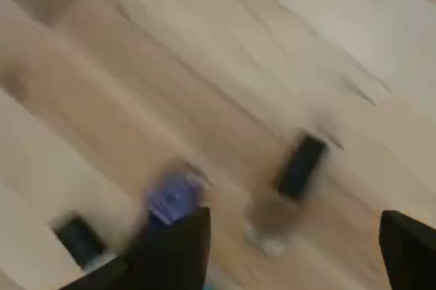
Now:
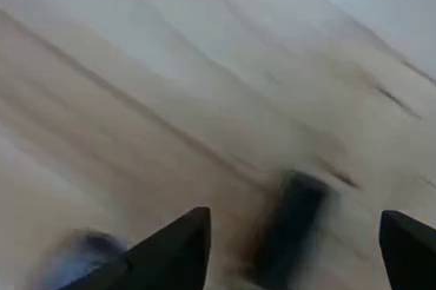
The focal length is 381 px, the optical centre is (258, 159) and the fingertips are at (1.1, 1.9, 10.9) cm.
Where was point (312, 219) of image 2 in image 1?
[315, 161]
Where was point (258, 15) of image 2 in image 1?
[290, 46]
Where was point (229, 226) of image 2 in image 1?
[260, 163]
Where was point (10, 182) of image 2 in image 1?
[138, 130]
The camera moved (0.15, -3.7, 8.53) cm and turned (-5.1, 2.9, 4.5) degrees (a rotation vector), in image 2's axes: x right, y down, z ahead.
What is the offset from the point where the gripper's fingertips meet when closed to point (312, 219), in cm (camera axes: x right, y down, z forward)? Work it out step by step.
Match in image 1: (315, 161)
Lens distortion: small
Corrected for the turn = (315, 161) rotated by (5.1, -2.9, -4.5) degrees = (294, 123)
Parallax in y = 123 - 219 = -96 px
Pixels from centre = 123 - 159 = -36 px
Depth = (focal length × move down - pixels from centre × move ahead) / parallax = (381 × (-3.7) - (-36) × 8.53) / (-96) = (-1409.7 - (-307.08)) / (-96) = -1102.62 / (-96) = 11.5 cm
Right of the camera = (x - centre x) × depth / focal length = (312 - 258) × 11.5 / 381 = 1.6 cm
Down from the camera = (y - centre y) × depth / focal length = (219 - 159) × 11.5 / 381 = 1.8 cm
Offset = (right, down, depth) - fingertips = (1.6, 1.8, 11.5) - (1.1, 1.9, 10.9) = (0.5, -0.1, 0.6) cm
Would the fingertips close on that exact spot? maybe
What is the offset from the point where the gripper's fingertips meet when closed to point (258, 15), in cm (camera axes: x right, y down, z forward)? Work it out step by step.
Match in image 1: (290, 46)
Lens distortion: small
Corrected for the turn = (290, 46) rotated by (5.1, -2.9, -4.5) degrees = (261, 7)
Parallax in y = 7 - 15 = -8 px, too small to triangulate
Depth ≈ 10.9 cm
Right of the camera = (x - centre x) × depth / focal length = (258 - 258) × 10.9 / 381 = 0.0 cm
Down from the camera = (y - centre y) × depth / focal length = (15 - 159) × 10.9 / 381 = -4.1 cm
Offset = (right, down, depth) - fingertips = (0.0, -4.1, 10.9) - (1.1, 1.9, 10.9) = (-1.1, -6.0, 0.0) cm
Would the fingertips close on that exact spot? no
